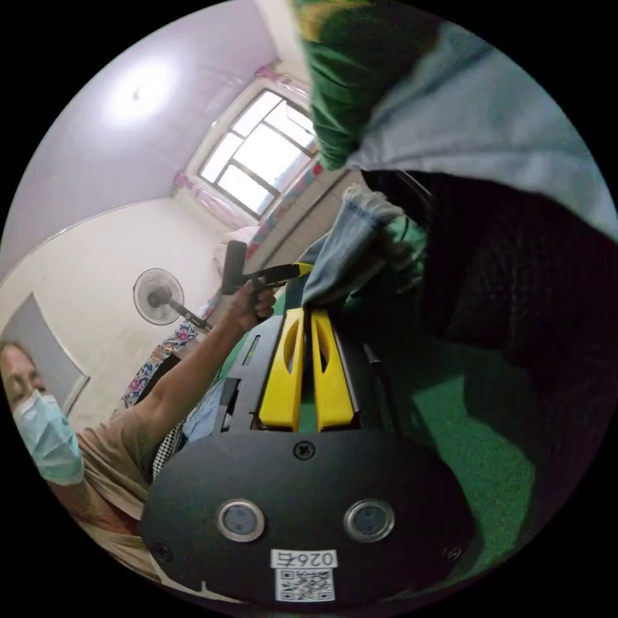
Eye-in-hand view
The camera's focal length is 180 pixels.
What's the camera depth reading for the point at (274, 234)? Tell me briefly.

Roughly 4.5 ft from the viewpoint.

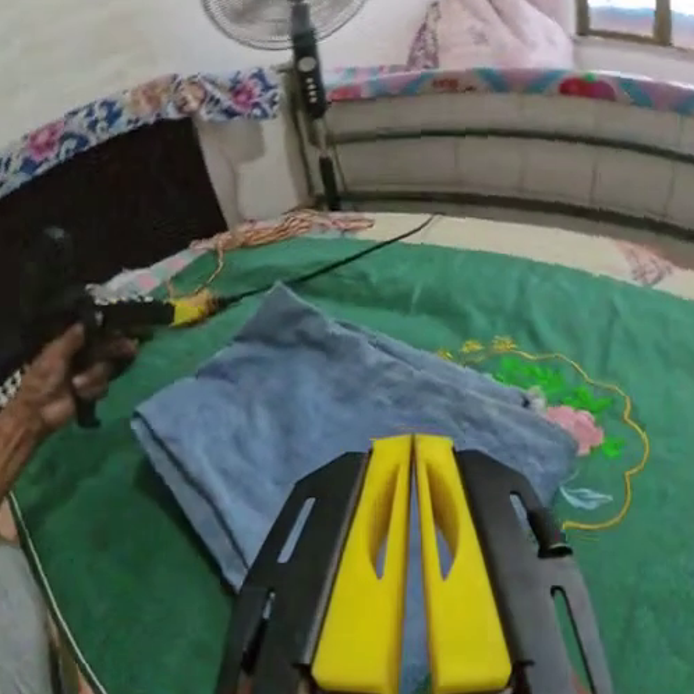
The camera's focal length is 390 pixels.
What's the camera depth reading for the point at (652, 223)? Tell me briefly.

Roughly 3.3 ft from the viewpoint.

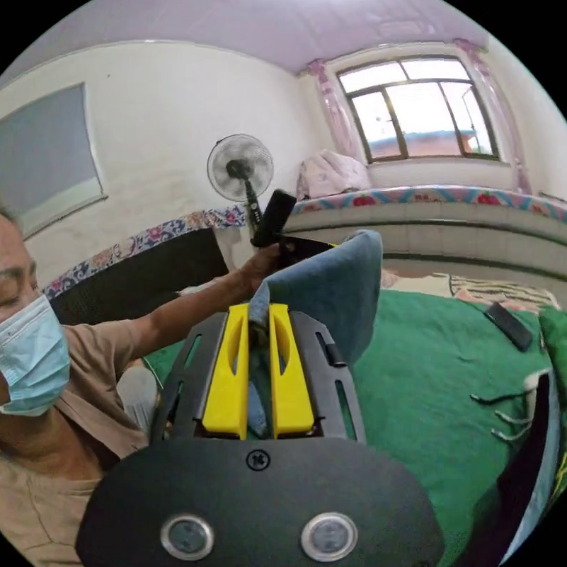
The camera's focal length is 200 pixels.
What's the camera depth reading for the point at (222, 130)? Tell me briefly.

Roughly 5.9 ft from the viewpoint.

